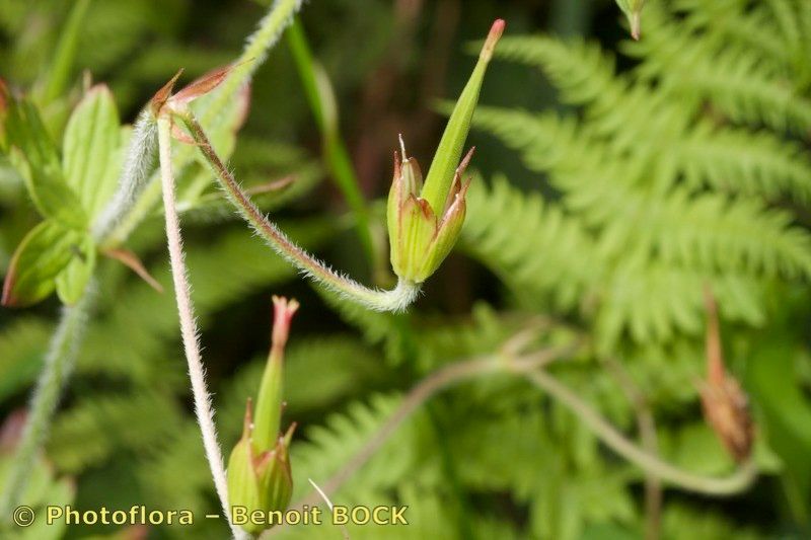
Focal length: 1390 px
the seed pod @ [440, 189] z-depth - 0.133 m
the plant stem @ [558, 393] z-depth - 0.213 m
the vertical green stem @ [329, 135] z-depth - 0.197 m
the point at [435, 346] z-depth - 0.232 m
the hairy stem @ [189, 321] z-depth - 0.135 m
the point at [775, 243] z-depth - 0.221 m
